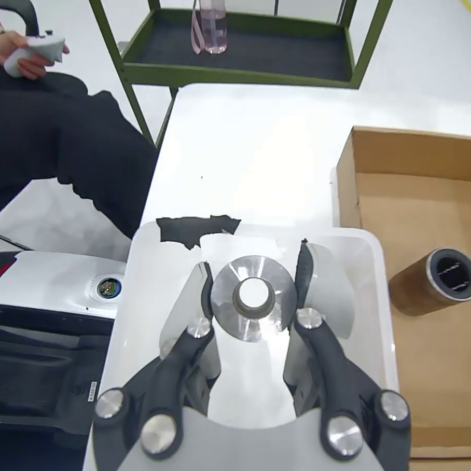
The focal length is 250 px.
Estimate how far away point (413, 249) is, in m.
0.29
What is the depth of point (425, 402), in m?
0.23
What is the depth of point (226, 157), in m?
0.35
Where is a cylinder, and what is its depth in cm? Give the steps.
Location: (438, 268)
Edges: (425, 256), (441, 308)
Span in the image = sqrt((441 - 425)^2 + (308 - 256)^2) = 54 px
True span ≈ 4.9 cm
Depth = focal length * true span / span in the image = 250 * 4.9 / 54 = 22.7 cm
